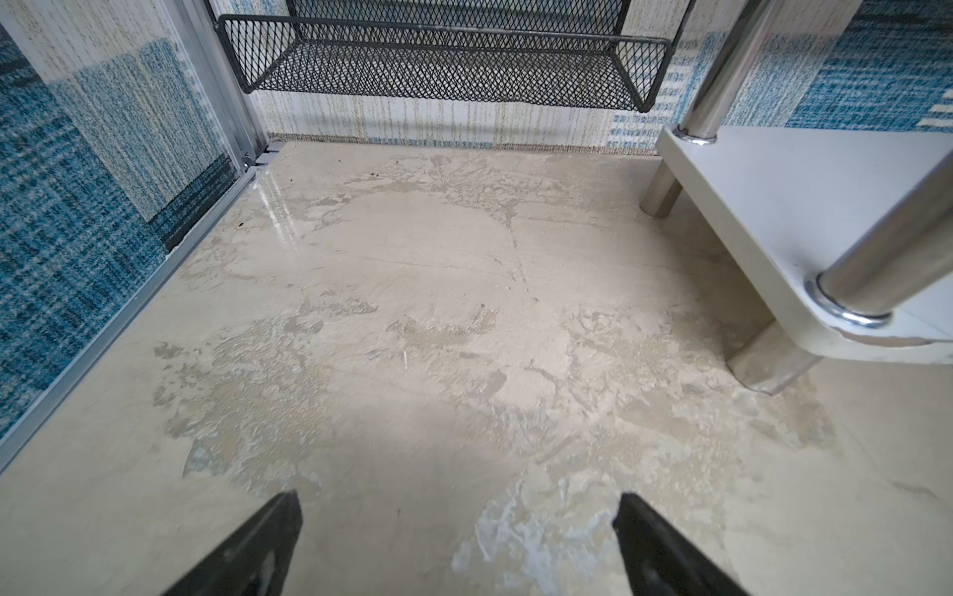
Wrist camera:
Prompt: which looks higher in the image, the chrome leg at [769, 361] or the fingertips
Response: The chrome leg at [769, 361].

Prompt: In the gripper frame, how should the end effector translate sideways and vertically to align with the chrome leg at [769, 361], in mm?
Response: 168 mm right, 24 mm down.

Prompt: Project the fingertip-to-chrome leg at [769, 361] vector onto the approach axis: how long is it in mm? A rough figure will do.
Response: 78 mm.

